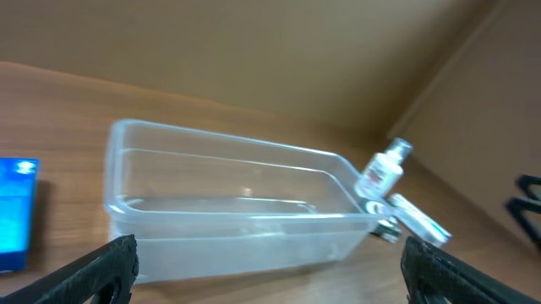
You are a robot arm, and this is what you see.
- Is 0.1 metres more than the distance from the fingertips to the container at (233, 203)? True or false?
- False.
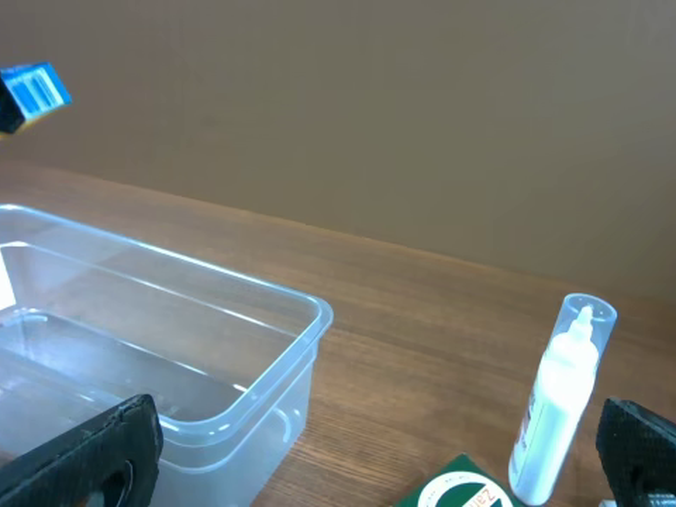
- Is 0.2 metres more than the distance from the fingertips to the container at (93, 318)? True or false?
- False.
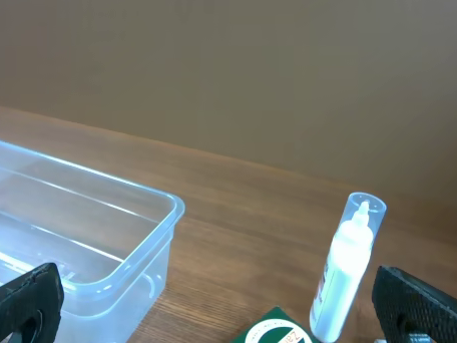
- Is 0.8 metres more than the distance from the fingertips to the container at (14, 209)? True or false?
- True.
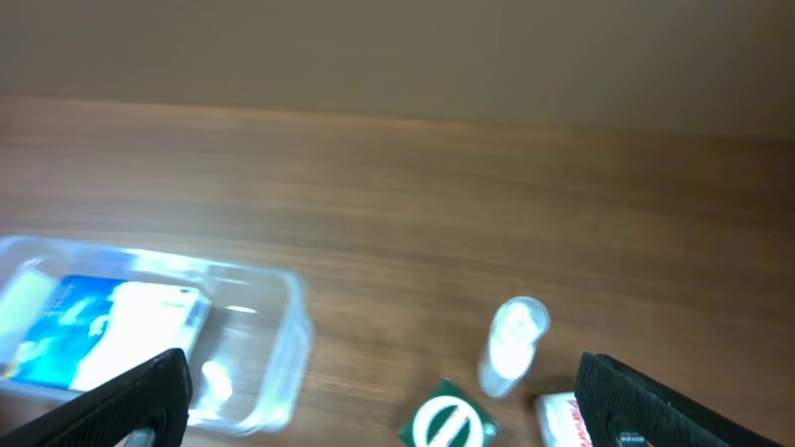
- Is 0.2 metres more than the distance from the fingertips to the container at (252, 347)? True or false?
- False.
